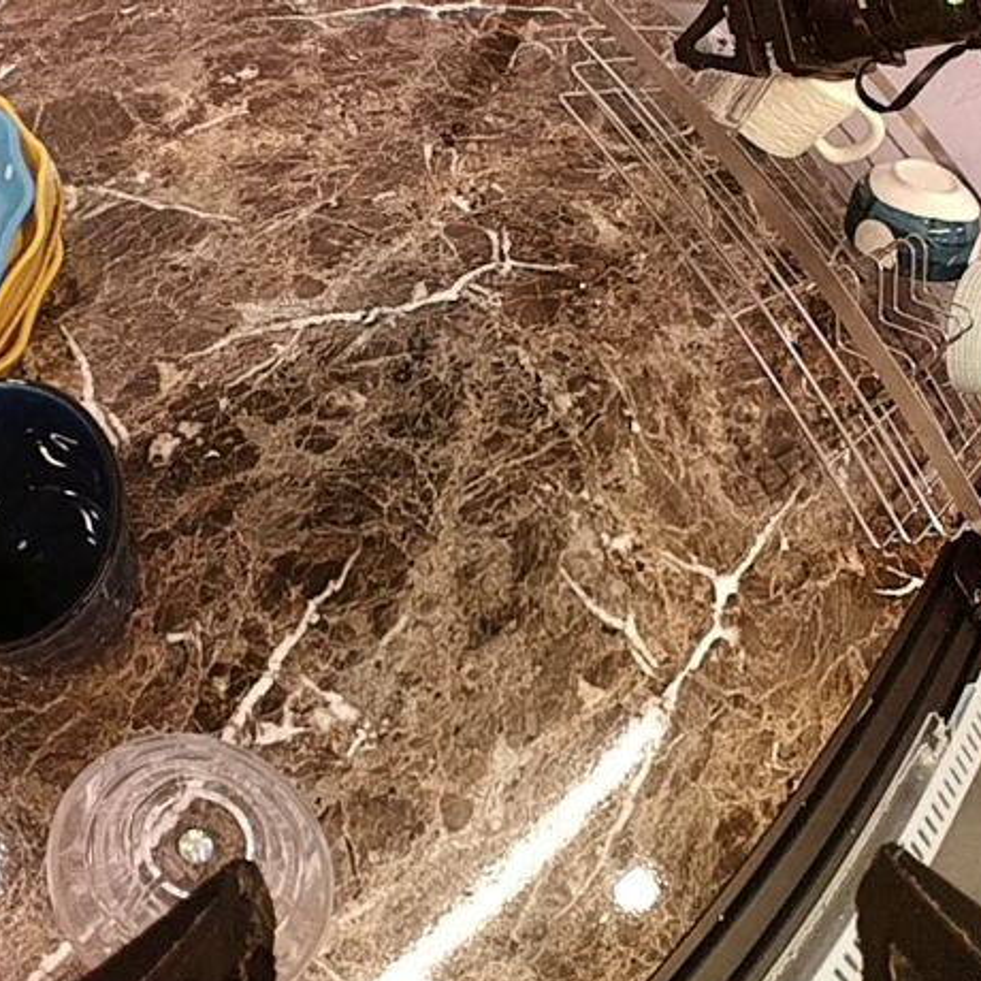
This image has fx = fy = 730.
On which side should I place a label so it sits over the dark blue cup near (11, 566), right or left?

left

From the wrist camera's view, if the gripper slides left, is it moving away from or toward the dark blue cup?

toward

